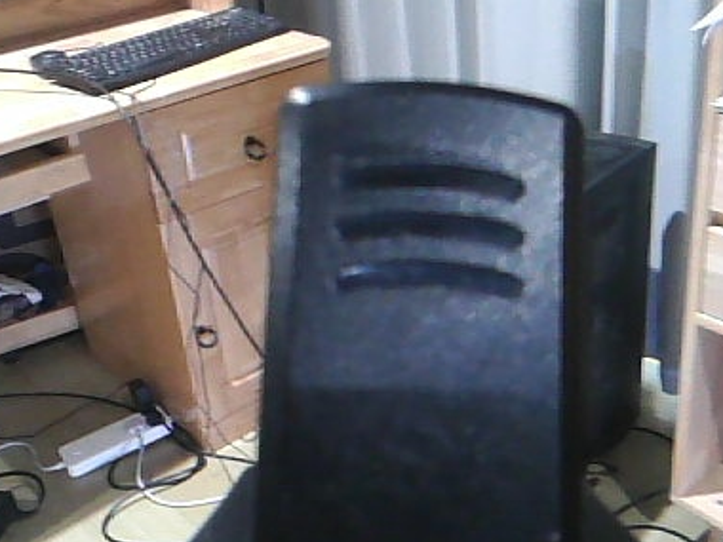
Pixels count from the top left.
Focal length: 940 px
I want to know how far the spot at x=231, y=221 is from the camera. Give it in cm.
157 centimetres.
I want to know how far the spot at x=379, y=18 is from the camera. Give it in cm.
215 centimetres.
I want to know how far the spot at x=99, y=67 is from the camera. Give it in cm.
145 centimetres.
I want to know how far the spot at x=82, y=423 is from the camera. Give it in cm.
185 centimetres.
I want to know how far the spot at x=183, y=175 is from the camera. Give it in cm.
148 centimetres.
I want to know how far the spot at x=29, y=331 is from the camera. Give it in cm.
206 centimetres.
